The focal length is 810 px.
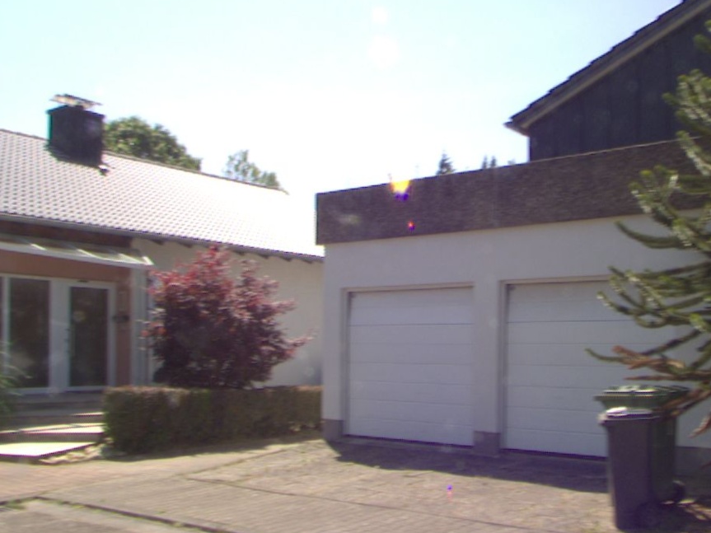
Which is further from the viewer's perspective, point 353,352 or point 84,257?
point 84,257

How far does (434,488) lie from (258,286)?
8328 mm

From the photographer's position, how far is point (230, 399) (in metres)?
13.4

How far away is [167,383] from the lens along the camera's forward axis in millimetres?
14521

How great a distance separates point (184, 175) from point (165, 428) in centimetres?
1251

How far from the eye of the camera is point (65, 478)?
32.0 ft

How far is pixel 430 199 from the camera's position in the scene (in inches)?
433

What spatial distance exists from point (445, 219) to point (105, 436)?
6.00 m

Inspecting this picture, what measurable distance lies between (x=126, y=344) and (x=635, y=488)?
1220cm

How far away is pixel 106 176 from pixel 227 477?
1204 centimetres

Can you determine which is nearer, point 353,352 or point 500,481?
point 500,481

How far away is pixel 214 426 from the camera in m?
13.2

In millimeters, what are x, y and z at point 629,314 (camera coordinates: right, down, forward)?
(2604, 426, 7476)

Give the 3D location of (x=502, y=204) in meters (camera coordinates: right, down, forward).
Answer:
(1.89, -0.75, 10.23)

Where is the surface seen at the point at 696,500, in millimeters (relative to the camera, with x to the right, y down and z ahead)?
(3254, 2132, 7310)

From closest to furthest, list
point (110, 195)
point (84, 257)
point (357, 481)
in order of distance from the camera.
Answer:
point (357, 481) → point (84, 257) → point (110, 195)

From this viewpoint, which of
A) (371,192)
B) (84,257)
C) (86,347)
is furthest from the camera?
(86,347)

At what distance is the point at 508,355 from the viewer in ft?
33.6

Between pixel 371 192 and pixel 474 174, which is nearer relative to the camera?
pixel 474 174

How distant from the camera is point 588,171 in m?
9.47

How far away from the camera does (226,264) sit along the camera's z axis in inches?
613

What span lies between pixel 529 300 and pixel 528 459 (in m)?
1.93

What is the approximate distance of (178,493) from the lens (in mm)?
8604
